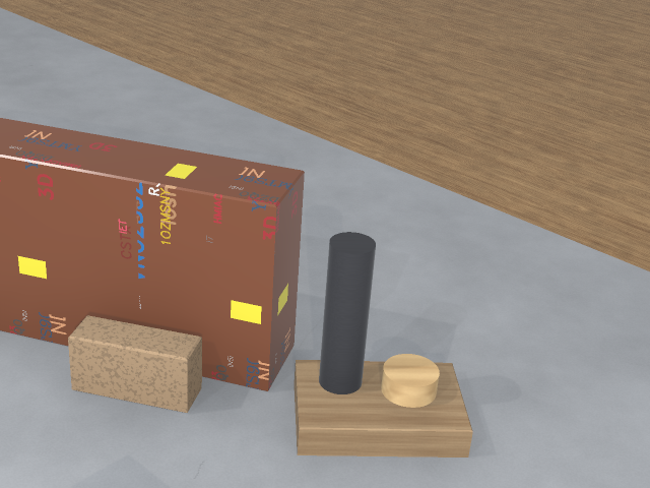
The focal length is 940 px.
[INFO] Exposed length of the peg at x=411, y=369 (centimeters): 1.0
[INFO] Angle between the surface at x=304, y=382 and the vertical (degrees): 90
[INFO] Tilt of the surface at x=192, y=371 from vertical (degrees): 0
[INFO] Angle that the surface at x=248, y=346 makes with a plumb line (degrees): 0
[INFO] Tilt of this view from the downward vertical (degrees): 62
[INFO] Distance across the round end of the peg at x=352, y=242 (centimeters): 1.8
